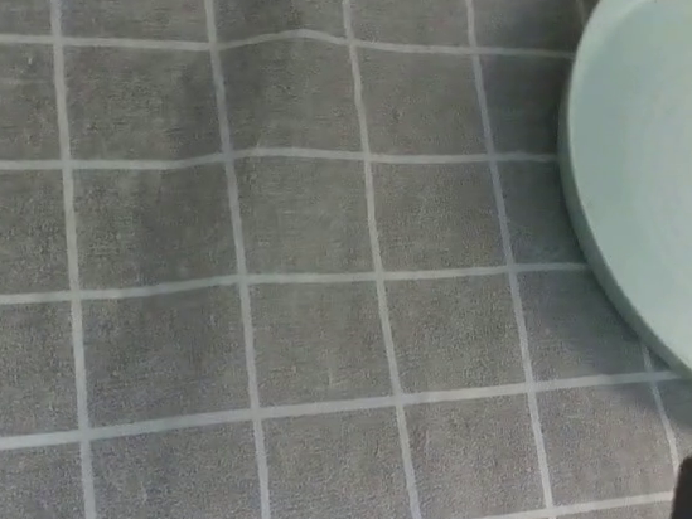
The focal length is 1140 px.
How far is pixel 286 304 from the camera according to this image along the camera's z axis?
0.33 m

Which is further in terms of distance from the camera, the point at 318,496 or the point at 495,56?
the point at 495,56

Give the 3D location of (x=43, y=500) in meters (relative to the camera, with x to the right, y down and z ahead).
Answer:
(-0.078, 0.062, 0.292)

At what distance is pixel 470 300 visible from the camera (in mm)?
357

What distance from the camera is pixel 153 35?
1.100 feet

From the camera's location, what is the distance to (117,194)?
1.051 feet

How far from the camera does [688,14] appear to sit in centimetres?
41.3

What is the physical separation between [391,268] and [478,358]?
0.128 feet

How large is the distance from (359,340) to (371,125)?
0.07 meters

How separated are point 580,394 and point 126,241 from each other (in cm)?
15.1

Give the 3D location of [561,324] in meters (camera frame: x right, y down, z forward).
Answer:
(0.069, 0.021, 0.367)

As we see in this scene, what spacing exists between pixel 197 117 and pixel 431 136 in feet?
0.25

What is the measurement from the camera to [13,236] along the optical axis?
0.31m

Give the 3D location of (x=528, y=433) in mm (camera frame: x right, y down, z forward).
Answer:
(56, 54, 354)

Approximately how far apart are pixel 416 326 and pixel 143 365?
0.282 feet

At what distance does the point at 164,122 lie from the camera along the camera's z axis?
1.084 feet

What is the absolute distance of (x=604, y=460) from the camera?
1.188ft

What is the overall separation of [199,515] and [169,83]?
12.5 cm

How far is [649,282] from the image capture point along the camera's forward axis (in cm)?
37.8
